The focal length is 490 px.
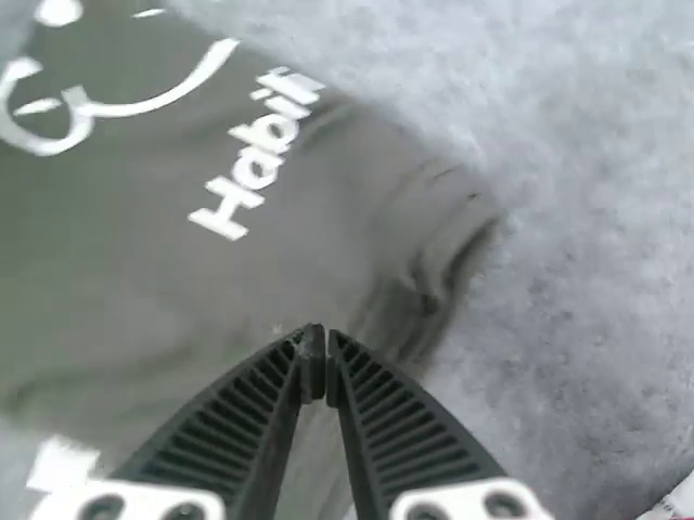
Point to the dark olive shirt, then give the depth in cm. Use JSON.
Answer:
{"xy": [142, 272], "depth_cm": 18.6}

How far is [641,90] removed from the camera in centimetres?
21.6

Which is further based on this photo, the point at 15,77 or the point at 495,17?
the point at 495,17

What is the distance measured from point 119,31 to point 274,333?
127mm

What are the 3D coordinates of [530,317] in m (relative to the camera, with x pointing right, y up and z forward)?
(0.074, -0.025, 0.211)

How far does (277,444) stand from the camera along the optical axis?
100 mm

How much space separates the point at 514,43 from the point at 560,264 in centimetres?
9.6

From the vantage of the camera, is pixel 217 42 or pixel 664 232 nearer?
pixel 217 42

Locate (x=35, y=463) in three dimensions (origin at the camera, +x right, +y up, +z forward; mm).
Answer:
(-121, -76, 183)

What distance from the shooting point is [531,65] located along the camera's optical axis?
0.208 meters

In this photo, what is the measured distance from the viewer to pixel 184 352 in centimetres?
18.5

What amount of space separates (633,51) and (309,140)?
0.148m

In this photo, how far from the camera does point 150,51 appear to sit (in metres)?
0.186

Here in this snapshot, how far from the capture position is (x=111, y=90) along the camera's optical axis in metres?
0.184

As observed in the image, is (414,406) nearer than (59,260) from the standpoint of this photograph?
Yes

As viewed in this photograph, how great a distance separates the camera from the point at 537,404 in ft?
0.695

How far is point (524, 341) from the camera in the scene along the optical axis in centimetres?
21.0

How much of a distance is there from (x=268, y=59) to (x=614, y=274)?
17.2 centimetres
